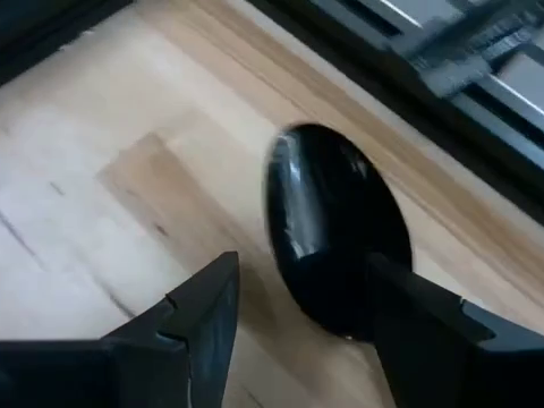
Which is at less depth: point [245, 35] or point [426, 256]?
Answer: Point [426, 256].
i need the depth for the spoon at [336, 227]
Answer: ~11.5 centimetres.
What depth does the camera see point [154, 343] at?
Answer: ~5.7 centimetres.
From the camera, how far is point [280, 265]?
Answer: ~11.3 centimetres.
How far away from the viewer does point [7, 112] sit?
Answer: ~12.8 centimetres.
Tell me if point [115, 257] is nearer to the camera than 19 centimetres. Reply YES or NO.
Answer: YES.
Point [485, 260]: less than 7 centimetres from camera? Reply YES or NO.
Answer: NO.
How far does the spoon at [336, 227] sit from point [115, 257]?
Answer: ~7.0 centimetres.
